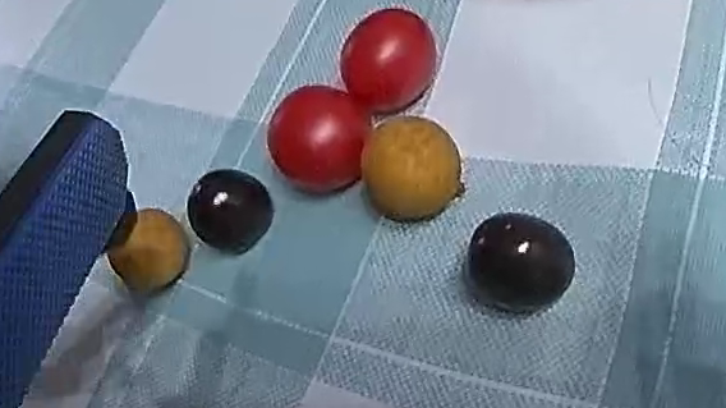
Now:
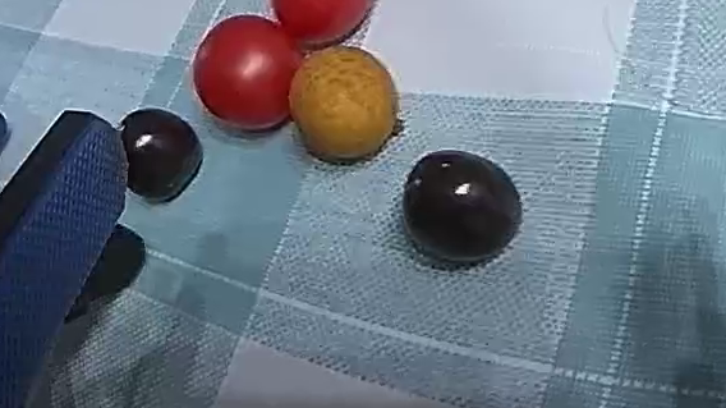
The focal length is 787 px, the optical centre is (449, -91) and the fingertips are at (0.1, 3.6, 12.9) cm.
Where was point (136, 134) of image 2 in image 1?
[211, 193]
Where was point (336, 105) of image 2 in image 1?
[405, 169]
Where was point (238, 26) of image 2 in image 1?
[309, 94]
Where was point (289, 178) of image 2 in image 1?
[358, 235]
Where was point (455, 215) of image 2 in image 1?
[514, 270]
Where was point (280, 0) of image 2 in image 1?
[349, 71]
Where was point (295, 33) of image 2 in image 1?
[363, 101]
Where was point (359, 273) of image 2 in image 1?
[425, 321]
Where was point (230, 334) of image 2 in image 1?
[301, 376]
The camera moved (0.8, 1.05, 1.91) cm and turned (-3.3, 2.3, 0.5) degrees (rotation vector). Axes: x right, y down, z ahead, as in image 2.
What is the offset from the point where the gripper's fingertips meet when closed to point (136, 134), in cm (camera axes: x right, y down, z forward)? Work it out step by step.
Same point in image 1: (211, 193)
Lens distortion: too large to triangulate
Depth ≈ 19.4 cm
Right of the camera ≈ -8.4 cm
Down from the camera ≈ 6.1 cm
From the fingertips = (right, down, depth) - fingertips = (-8.4, 6.1, 19.4) - (0.1, 3.6, 12.9) = (-8.5, 2.5, 6.5) cm
If I closed now, would that point be between the fingertips? no
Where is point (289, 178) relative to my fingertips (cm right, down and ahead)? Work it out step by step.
Same point in image 1: (358, 235)
Lens distortion: large, but it mostly cancels out here
Corrected for the turn = (358, 235) rotated by (3.3, -2.3, -0.5) degrees = (331, 186)
Parallax in x = 331 - 289 = 42 px
Pixels from centre = 331 - 449 = -118 px
Depth = (focal length × move right - pixels from centre × move ahead) / parallax = (787 × 0.8 - (-118) × 1.91) / 42 = (629.6 - (-225.38)) / 42 = 854.98 / 42 = 20.4 cm
Right of the camera ≈ -4.4 cm
Down from the camera ≈ 7.4 cm
From the fingertips = (right, down, depth) - fingertips = (-4.4, 7.4, 20.4) - (0.1, 3.6, 12.9) = (-4.5, 3.8, 7.5) cm
If I closed now, would that point be between the fingertips? no
